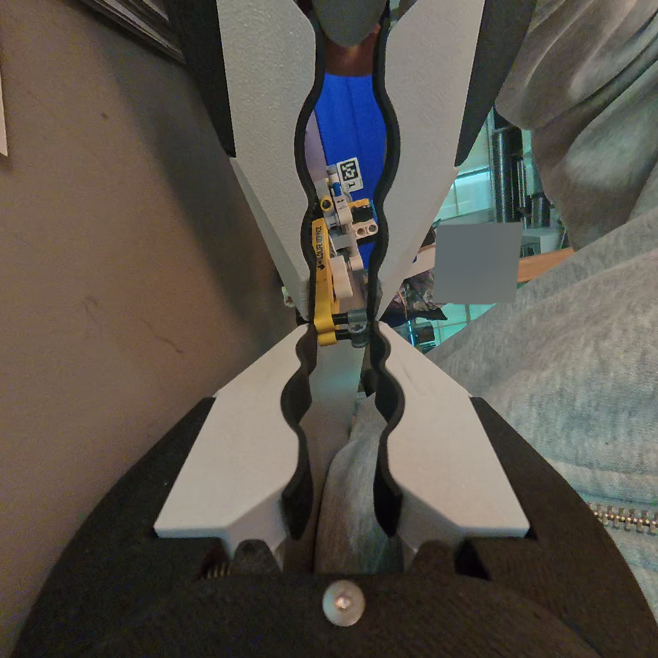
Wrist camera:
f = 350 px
Tell me how far into the scene point (473, 525) sits, measured from the camera. Answer in centimetres. Roughly is fine. Write numbers in words.

six centimetres

Need depth of point (191, 469) from the camera. Answer in centimetres. Roughly is fine. Write numbers in words.

seven centimetres

How far is point (80, 297) from me, looking through this camera (centimetres)? Roughly is fine. Write numbers in words.

eight centimetres

Please tell me the depth of point (290, 403) as seen from the camera. Answer in centimetres. Roughly is fine. Write numbers in words.

nine centimetres

